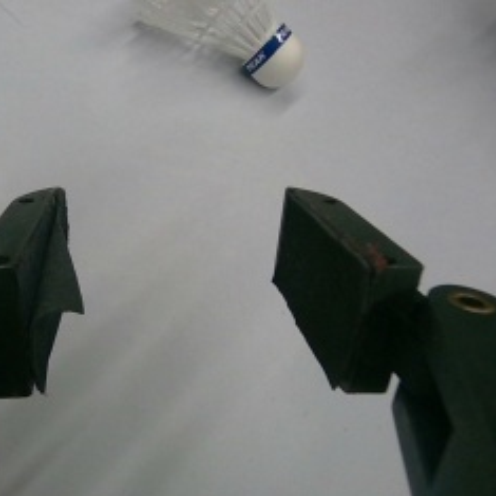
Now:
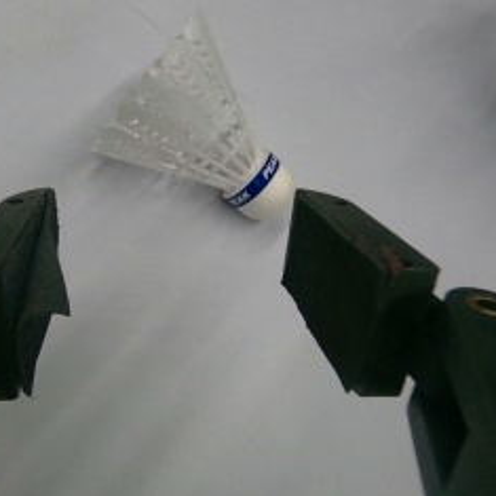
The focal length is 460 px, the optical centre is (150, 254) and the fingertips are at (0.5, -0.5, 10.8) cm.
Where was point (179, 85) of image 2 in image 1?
out of view
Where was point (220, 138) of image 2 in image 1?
[241, 7]
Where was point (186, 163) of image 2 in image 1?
[211, 30]
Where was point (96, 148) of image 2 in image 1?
[133, 21]
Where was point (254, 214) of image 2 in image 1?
[268, 79]
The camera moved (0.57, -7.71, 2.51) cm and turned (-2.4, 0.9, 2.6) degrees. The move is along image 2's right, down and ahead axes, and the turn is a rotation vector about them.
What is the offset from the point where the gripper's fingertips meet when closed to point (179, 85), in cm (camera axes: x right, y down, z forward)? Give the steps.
In image 1: out of view, so can't triangulate
Estimated depth ≈ 14.9 cm
Right of the camera = (x - centre x) × depth / focal length = (179 - 150) × 14.9 / 460 = 0.9 cm
Down from the camera = (y - centre y) × depth / focal length = (85 - 254) × 14.9 / 460 = -5.5 cm
Offset = (right, down, depth) - fingertips = (0.9, -5.5, 14.9) - (0.5, -0.5, 10.8) = (0.4, -5.0, 4.1) cm
Between the fingers? no
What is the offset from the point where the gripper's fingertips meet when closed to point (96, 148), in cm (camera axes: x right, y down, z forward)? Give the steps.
In image 1: (133, 21)
Lens distortion: small
Without the rotation = (133, 21) rotated by (2.4, -0.9, -2.6) degrees = (114, -3)
Parallax in y = -3 - 148 = -151 px
Pixels from centre = -3 - 254 = -257 px
Depth = (focal length × move down - pixels from centre × move ahead) / parallax = (460 × (-7.71) - (-257) × 2.51) / (-151) = (-3546.6 - (-645.07)) / (-151) = -2901.53 / (-151) = 19.2 cm
Right of the camera = (x - centre x) × depth / focal length = (96 - 150) × 19.2 / 460 = -2.3 cm
Down from the camera = (y - centre y) × depth / focal length = (148 - 254) × 19.2 / 460 = -4.4 cm
Offset = (right, down, depth) - fingertips = (-2.3, -4.4, 19.2) - (0.5, -0.5, 10.8) = (-2.8, -3.9, 8.4) cm
Between the fingers? no
